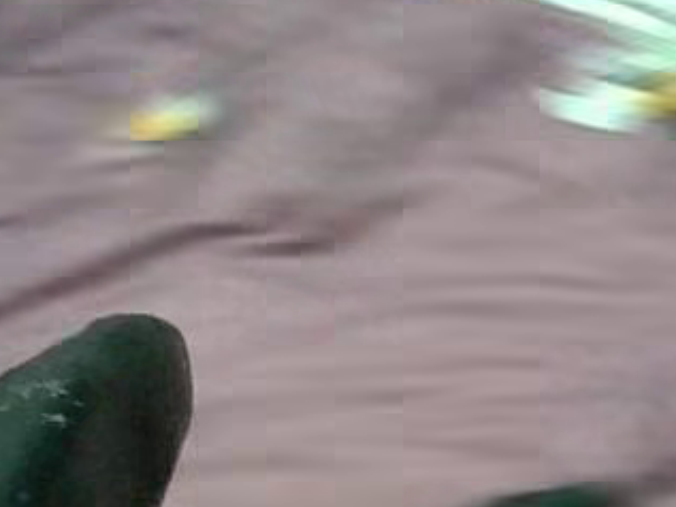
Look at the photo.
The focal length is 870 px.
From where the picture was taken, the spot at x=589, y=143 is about 37 centimetres away.
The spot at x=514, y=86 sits 44 centimetres from the camera.
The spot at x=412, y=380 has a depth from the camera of 29 centimetres.
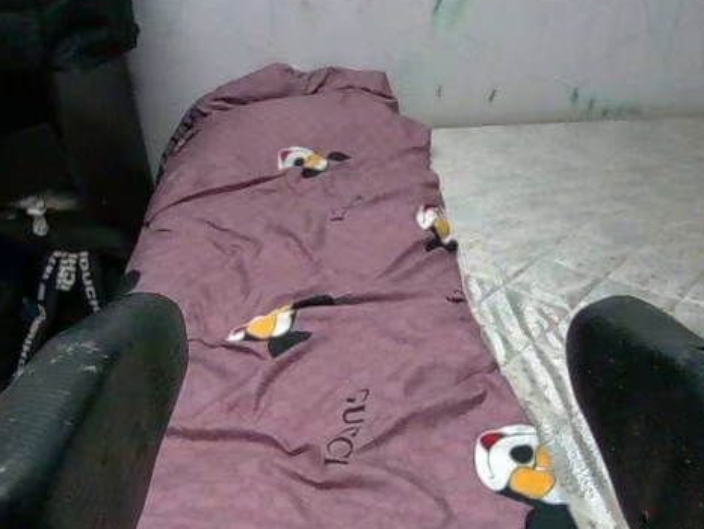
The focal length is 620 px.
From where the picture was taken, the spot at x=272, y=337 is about 70 centimetres away.
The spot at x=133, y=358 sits 8 centimetres from the camera.
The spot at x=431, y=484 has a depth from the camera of 52 centimetres.
